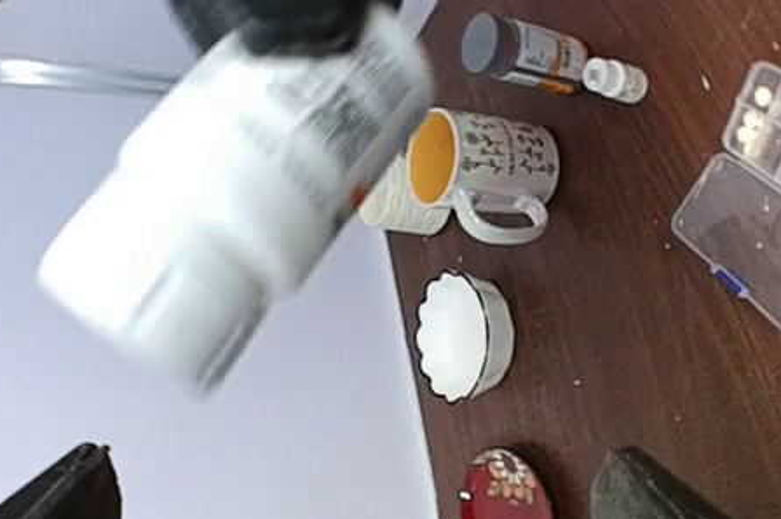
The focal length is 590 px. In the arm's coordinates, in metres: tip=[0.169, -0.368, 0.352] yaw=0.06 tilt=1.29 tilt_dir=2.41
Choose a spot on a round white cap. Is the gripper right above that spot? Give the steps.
Round white cap: pixel (156, 288)
Where the gripper would land: right of the image
Offset right in the image: about 0.027 m (measured in the arm's xy plane; from this camera angle, the point appears left of the landing spot)
Offset up in the image: about 0.029 m
Image right, in the arm's axes = (cos(yaw), sin(yaw)) = (cos(0.06), sin(0.06)) = (0.998, 0.060)
Image up, in the arm's axes = (-sin(yaw), cos(yaw)) = (-0.060, 0.998)
Move = offset right * image right + offset up * image up = 0.027 * (0.998, 0.060) + 0.029 * (-0.060, 0.998) = (0.025, 0.031) m
Goal = tip + move = (0.169, -0.368) + (0.025, 0.031) = (0.194, -0.337) m
Length of the move = sqrt(0.025^2 + 0.031^2) = 0.040 m
Lined up (within 0.02 m)? 0.040 >= 0.02, so no
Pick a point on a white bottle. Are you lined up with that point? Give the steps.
White bottle: pixel (229, 192)
Where the gripper would land: right of the image
Offset right in the image: about 0.030 m (measured in the arm's xy plane; from this camera angle, the point appears left of the landing spot)
Offset up in the image: about 0.042 m
Image right, in the arm's axes = (cos(yaw), sin(yaw)) = (cos(0.06), sin(0.06)) = (0.998, 0.060)
Image up, in the arm's axes = (-sin(yaw), cos(yaw)) = (-0.060, 0.998)
Move = offset right * image right + offset up * image up = 0.030 * (0.998, 0.060) + 0.042 * (-0.060, 0.998) = (0.027, 0.044) m
Goal = tip + move = (0.169, -0.368) + (0.027, 0.044) = (0.196, -0.324) m
Length of the move = sqrt(0.027^2 + 0.044^2) = 0.052 m
Lined up (within 0.02 m)? 0.052 >= 0.02, so no
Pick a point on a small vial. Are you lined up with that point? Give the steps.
Small vial: pixel (504, 49)
Where the gripper would land: right of the image
Offset right in the image: about -0.222 m
Offset up in the image: about 0.269 m
Image right, in the arm's axes = (cos(yaw), sin(yaw)) = (cos(0.06), sin(0.06)) = (0.998, 0.060)
Image up, in the arm's axes = (-sin(yaw), cos(yaw)) = (-0.060, 0.998)
Move = offset right * image right + offset up * image up = -0.222 * (0.998, 0.060) + 0.269 * (-0.060, 0.998) = (-0.238, 0.255) m
Goal = tip + move = (0.169, -0.368) + (-0.238, 0.255) = (-0.069, -0.113) m
Length of the move = sqrt((-0.238)^2 + 0.255^2) = 0.349 m
Lined up (within 0.02 m)? 0.349 >= 0.02, so no
